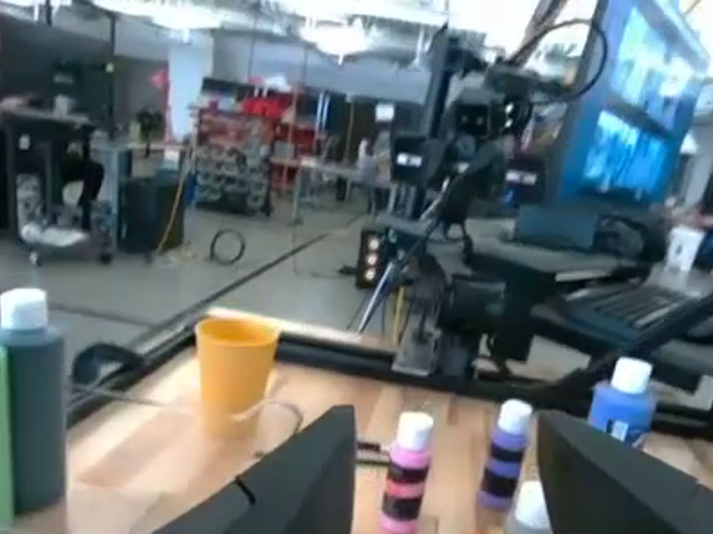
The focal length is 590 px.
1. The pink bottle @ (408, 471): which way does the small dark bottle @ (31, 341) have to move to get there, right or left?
right
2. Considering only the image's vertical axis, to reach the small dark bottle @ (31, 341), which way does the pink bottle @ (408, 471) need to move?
up
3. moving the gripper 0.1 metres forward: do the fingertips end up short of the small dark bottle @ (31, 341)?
Yes
